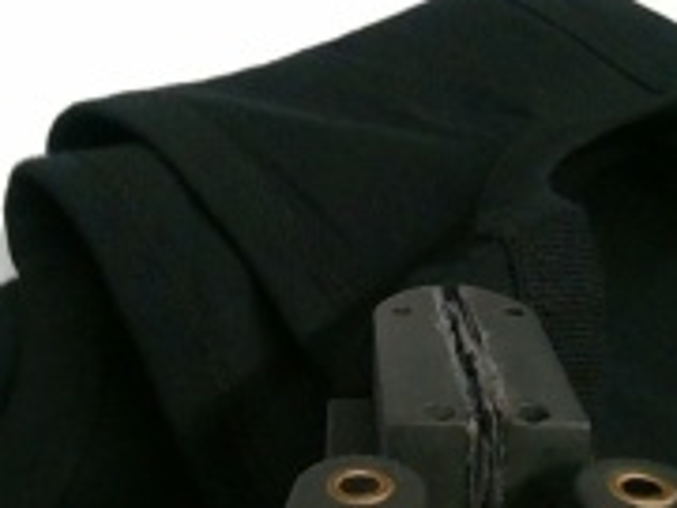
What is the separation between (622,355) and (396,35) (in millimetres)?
135

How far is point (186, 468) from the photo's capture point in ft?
0.538

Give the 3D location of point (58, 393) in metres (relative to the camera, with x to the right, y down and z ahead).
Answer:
(-0.057, 0.028, 0.167)

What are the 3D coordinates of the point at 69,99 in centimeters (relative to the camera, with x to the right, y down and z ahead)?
(-7.7, -4.4, 24.2)

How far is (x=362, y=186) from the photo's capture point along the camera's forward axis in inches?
8.21

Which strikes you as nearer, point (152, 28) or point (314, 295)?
point (314, 295)

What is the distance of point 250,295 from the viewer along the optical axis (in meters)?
0.177

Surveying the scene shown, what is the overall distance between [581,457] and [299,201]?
5.05 inches

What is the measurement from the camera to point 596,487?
7.0cm

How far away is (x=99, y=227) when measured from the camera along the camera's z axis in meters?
0.176

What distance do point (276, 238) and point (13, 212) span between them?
5.9 centimetres

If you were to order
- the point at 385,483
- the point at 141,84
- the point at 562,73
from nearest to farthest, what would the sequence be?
the point at 385,483 → the point at 141,84 → the point at 562,73

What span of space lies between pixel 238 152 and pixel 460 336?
116 mm

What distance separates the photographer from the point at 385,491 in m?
0.069

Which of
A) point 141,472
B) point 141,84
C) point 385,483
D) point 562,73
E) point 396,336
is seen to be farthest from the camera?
point 562,73

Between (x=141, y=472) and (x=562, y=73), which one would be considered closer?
(x=141, y=472)

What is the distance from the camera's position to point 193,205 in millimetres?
188

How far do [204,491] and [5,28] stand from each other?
0.555 ft

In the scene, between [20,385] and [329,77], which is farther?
[329,77]

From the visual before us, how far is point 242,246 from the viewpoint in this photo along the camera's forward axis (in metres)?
0.181

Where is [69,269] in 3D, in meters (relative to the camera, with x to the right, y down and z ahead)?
(-0.060, 0.004, 0.187)

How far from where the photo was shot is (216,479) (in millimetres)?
153
